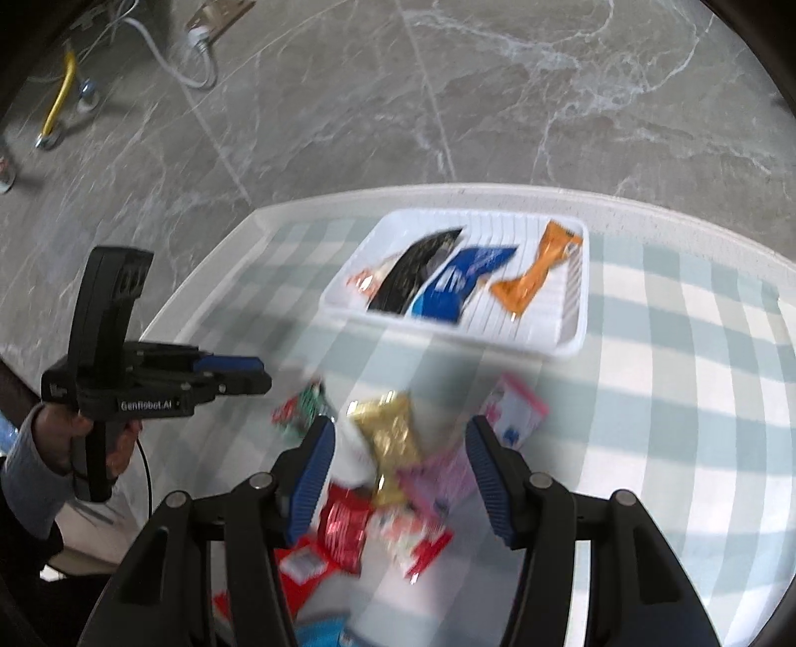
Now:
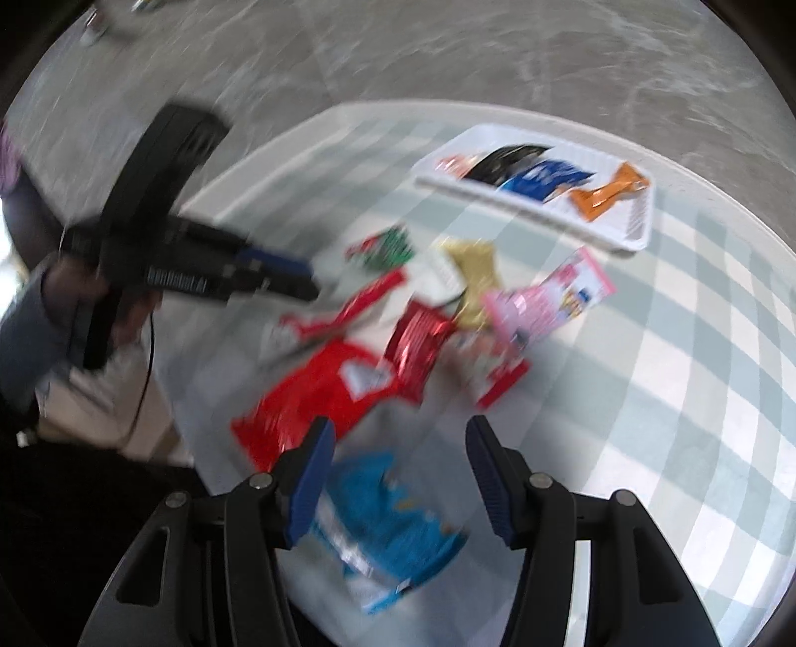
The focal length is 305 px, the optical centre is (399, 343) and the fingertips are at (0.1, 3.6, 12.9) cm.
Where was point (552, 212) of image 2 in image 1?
[470, 328]
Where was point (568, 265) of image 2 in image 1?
[489, 406]
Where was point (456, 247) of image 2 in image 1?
[366, 415]
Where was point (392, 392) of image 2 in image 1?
[330, 572]
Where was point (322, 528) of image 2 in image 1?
out of view
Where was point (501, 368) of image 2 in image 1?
[423, 542]
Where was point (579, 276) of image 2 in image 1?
[502, 416]
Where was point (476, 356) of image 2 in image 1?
[398, 534]
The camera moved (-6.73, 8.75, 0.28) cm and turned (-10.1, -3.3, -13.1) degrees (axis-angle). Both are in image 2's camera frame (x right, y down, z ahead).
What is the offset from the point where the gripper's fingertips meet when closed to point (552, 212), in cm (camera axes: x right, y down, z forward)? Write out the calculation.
In image 1: (470, 328)
Lens distortion: too large to triangulate
Depth ≈ 24.1 cm
Right of the camera ≈ 14.4 cm
Down from the camera ≈ -12.4 cm
Offset = (right, down, depth) - fingertips = (14.4, -12.4, 24.1) - (0.1, 3.6, 12.9) = (14.3, -16.0, 11.2) cm
Is that point where the fingertips would close? no
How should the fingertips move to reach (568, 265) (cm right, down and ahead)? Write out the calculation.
In image 1: (489, 406)
Lens distortion: too large to triangulate
Depth ≈ 21.3 cm
Right of the camera ≈ 13.7 cm
Down from the camera ≈ -6.3 cm
Offset = (right, down, depth) - fingertips = (13.7, -6.3, 21.3) - (0.1, 3.6, 12.9) = (13.6, -9.9, 8.4) cm
Is that point where the fingertips would close? no
